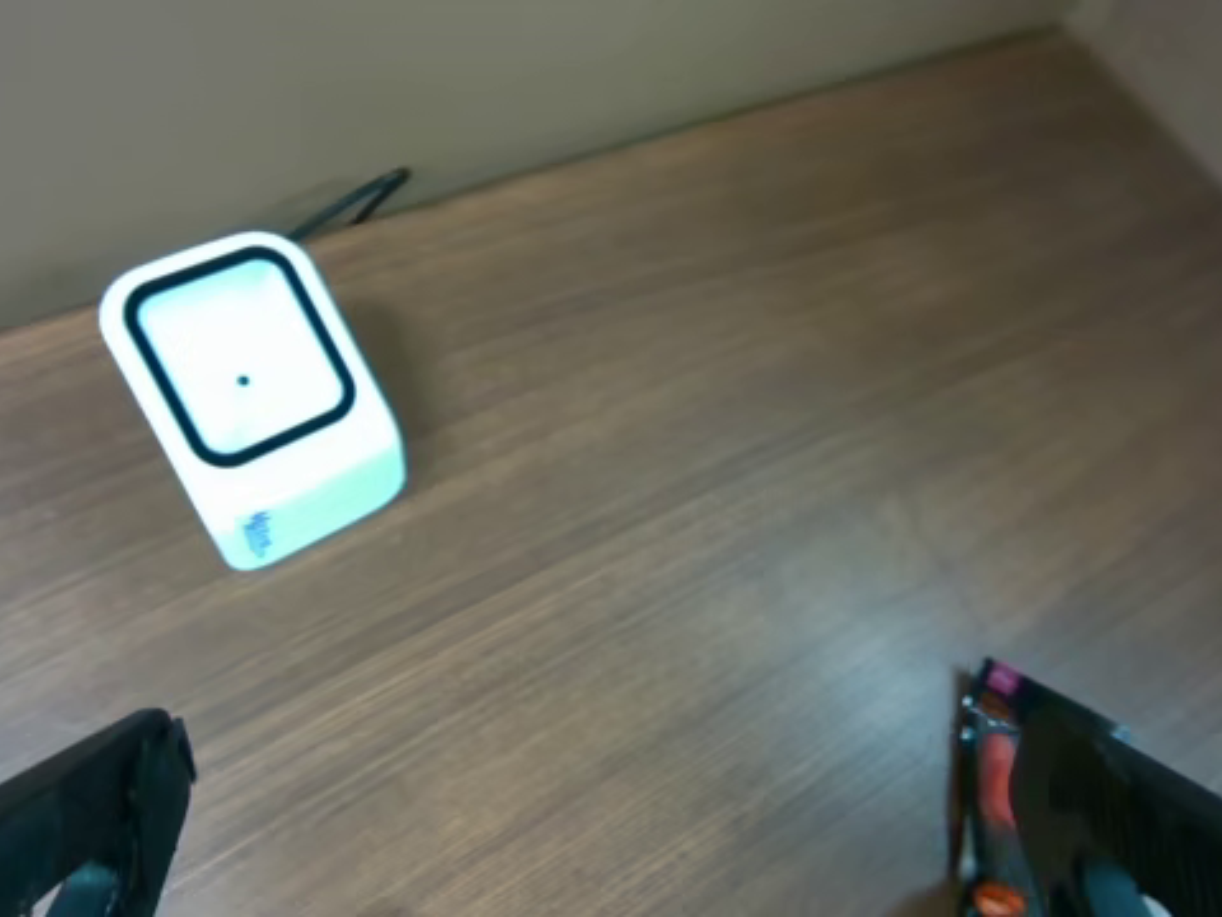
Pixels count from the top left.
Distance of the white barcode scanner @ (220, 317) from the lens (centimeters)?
Looks like 34.8 centimeters.
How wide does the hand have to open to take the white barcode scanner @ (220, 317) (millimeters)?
Probably around 89 millimeters.
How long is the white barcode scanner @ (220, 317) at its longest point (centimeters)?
I'd put the white barcode scanner @ (220, 317) at 13.8 centimeters.
